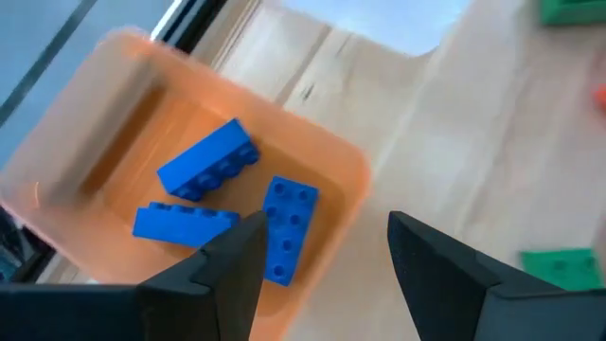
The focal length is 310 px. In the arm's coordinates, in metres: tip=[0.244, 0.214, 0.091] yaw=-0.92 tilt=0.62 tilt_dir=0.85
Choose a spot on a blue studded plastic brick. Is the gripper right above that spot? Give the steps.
Blue studded plastic brick: pixel (211, 162)
Where the gripper would land: (342, 239)
Offset right in the image: about -0.080 m
Offset up in the image: about 0.047 m
Image right, in the arm's axes = (cos(yaw), sin(yaw)) = (cos(-0.92), sin(-0.92)) = (0.606, -0.796)
Image up, in the arm's axes = (-sin(yaw), cos(yaw)) = (0.796, 0.606)
Move = offset right * image right + offset up * image up = -0.080 * (0.606, -0.796) + 0.047 * (0.796, 0.606) = (-0.011, 0.092) m
New position = tip + move = (0.244, 0.214) + (-0.011, 0.092) = (0.233, 0.306) m
Distance to move = sqrt((-0.011)^2 + 0.092^2) = 0.093 m
Lined up (within 0.02 m)? 0.093 >= 0.02, so no
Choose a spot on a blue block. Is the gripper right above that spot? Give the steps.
Blue block: pixel (175, 224)
Where the gripper would land: (342, 239)
Offset right in the image: about -0.101 m
Offset up in the image: about 0.009 m
Image right, in the arm's axes = (cos(yaw), sin(yaw)) = (cos(-0.92), sin(-0.92)) = (0.606, -0.796)
Image up, in the arm's axes = (-sin(yaw), cos(yaw)) = (0.796, 0.606)
Move = offset right * image right + offset up * image up = -0.101 * (0.606, -0.796) + 0.009 * (0.796, 0.606) = (-0.054, 0.086) m
New position = tip + move = (0.244, 0.214) + (-0.054, 0.086) = (0.190, 0.300) m
Distance to move = sqrt((-0.054)^2 + 0.086^2) = 0.102 m
Lined up (within 0.02 m)? 0.102 >= 0.02, so no
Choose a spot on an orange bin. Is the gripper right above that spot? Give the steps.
Orange bin: pixel (142, 102)
Where the gripper would land: (342, 239)
Offset right in the image: about -0.149 m
Offset up in the image: about 0.105 m
Image right, in the arm's axes = (cos(yaw), sin(yaw)) = (cos(-0.92), sin(-0.92)) = (0.606, -0.796)
Image up, in the arm's axes = (-sin(yaw), cos(yaw)) = (0.796, 0.606)
Move = offset right * image right + offset up * image up = -0.149 * (0.606, -0.796) + 0.105 * (0.796, 0.606) = (-0.007, 0.182) m
New position = tip + move = (0.244, 0.214) + (-0.007, 0.182) = (0.237, 0.396) m
Distance to move = sqrt((-0.007)^2 + 0.182^2) = 0.182 m
Lined up (within 0.02 m)? 0.182 >= 0.02, so no
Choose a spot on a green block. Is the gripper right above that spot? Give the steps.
Green block: pixel (573, 17)
Where the gripper would land: (342, 239)
Offset right in the image: about 0.165 m
Offset up in the image: about 0.148 m
Image right, in the arm's axes = (cos(yaw), sin(yaw)) = (cos(-0.92), sin(-0.92)) = (0.606, -0.796)
Image up, in the arm's axes = (-sin(yaw), cos(yaw)) = (0.796, 0.606)
Move = offset right * image right + offset up * image up = 0.165 * (0.606, -0.796) + 0.148 * (0.796, 0.606) = (0.218, -0.042) m
New position = tip + move = (0.244, 0.214) + (0.218, -0.042) = (0.462, 0.172) m
Distance to move = sqrt(0.218^2 + (-0.042)^2) = 0.222 m
Lined up (within 0.02 m)? 0.222 >= 0.02, so no
